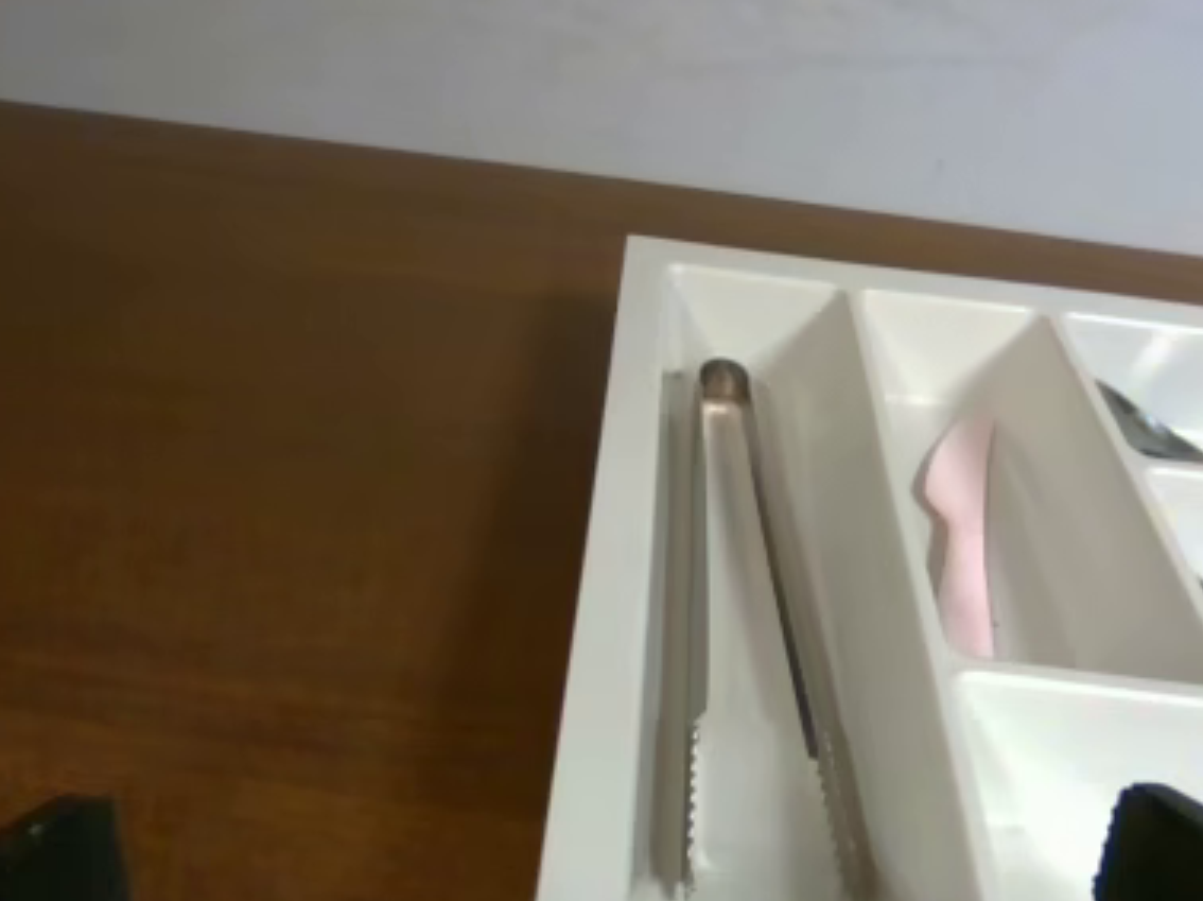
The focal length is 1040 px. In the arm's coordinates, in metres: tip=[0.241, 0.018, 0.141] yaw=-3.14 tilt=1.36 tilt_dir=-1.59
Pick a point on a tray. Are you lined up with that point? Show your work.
Tray: at (593, 737)
Going straight down, the gripper lands: below the picture
Offset right in the picture ≈ 0.005 m
Offset up in the picture ≈ 0.090 m
Picture right, in the arm's axes = (cos(yaw), sin(yaw)) = (cos(-3.14), sin(-3.14)) = (-1.000, -0.002)
Picture up, in the arm's axes = (-sin(yaw), cos(yaw)) = (0.002, -1.000)
Move = offset right × picture right + offset up × picture up = 0.005 × (-1.000, -0.002) + 0.090 × (0.002, -1.000) = (-0.005, -0.090) m
Target = tip + move = (0.241, 0.018) + (-0.005, -0.090) = (0.236, -0.072) m
Distance to move = √((-0.005)² + (-0.090)²) = 0.090 m
Lined up (within 0.02 m)? 0.090 ≥ 0.02, so no
